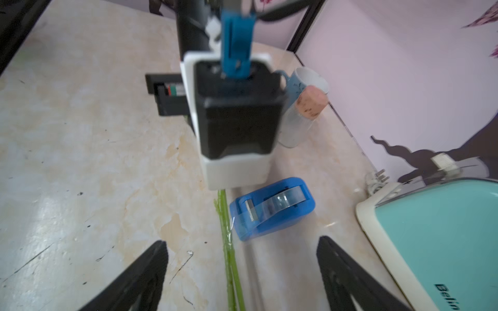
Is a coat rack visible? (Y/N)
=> N
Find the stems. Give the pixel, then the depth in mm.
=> x=227, y=242, 234 mm
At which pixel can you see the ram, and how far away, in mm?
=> No ram visible
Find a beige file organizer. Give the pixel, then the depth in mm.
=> No beige file organizer in this image
